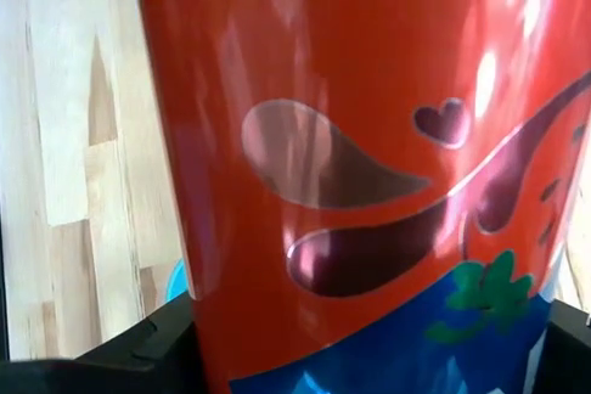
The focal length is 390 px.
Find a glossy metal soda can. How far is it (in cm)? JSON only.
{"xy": [381, 193], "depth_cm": 5.3}
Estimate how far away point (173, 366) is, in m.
0.065
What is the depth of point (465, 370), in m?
0.061
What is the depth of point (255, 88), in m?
0.051
